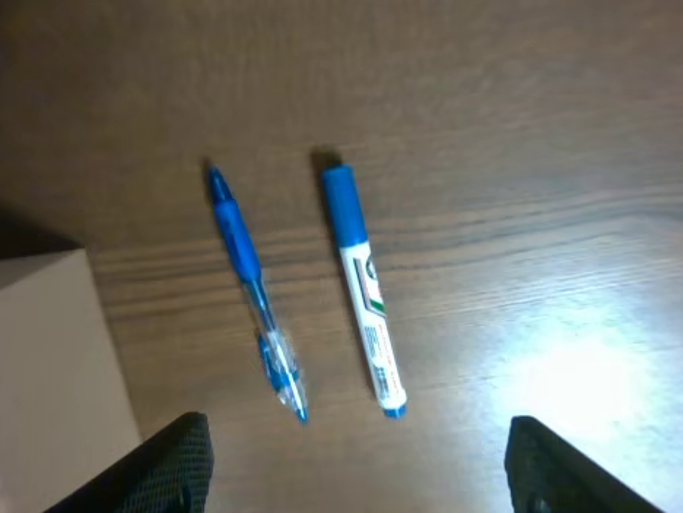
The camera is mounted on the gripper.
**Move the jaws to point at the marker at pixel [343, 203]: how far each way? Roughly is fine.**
1 centimeter left and 0 centimeters up

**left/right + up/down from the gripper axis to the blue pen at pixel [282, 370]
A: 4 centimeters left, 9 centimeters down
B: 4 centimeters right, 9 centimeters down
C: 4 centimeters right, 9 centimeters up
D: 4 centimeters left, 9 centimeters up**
A

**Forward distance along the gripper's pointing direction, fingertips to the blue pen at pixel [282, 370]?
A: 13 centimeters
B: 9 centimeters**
A

